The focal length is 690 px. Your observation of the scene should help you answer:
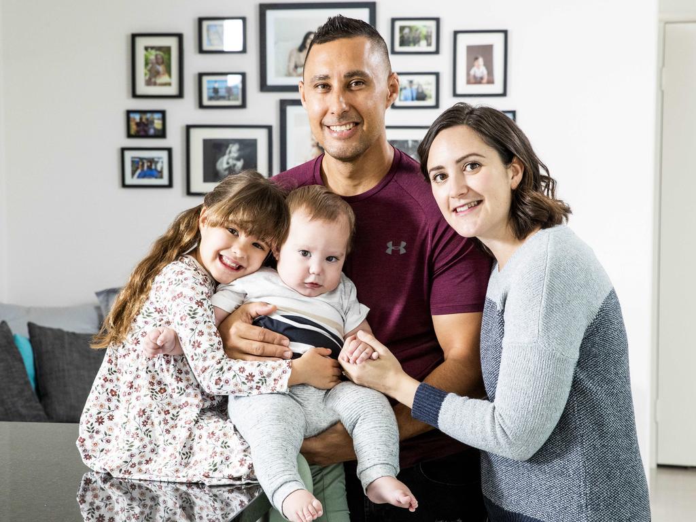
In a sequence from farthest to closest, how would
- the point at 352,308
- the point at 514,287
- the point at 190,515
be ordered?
the point at 352,308, the point at 514,287, the point at 190,515

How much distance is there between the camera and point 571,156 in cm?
371

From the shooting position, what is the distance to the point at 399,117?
3.81 metres

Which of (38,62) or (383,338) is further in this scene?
(38,62)

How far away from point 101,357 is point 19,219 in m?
1.15

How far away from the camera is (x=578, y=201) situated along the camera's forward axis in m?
3.72

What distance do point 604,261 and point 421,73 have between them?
1410 millimetres

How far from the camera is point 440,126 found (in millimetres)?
1522

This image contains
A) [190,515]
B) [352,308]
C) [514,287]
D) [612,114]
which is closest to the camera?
[190,515]

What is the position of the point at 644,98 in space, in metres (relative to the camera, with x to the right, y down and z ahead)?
(1.55, -0.85, 3.63)

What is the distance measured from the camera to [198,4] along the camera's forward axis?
12.6 feet

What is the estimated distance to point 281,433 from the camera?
1.28 m

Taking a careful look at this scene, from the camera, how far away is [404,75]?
12.4 ft

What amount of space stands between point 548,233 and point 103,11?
3336mm

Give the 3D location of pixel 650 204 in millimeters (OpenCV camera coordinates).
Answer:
(1584, -293, 3627)

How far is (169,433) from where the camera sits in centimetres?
128

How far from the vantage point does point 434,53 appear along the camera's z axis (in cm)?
376

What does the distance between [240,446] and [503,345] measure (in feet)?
1.72

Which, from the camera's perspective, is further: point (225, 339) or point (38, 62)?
point (38, 62)

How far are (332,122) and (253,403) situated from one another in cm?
73

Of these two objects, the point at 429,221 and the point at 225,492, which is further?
the point at 429,221

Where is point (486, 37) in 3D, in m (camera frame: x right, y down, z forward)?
(0.74, -1.20, 3.72)

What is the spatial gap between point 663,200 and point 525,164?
3.10m
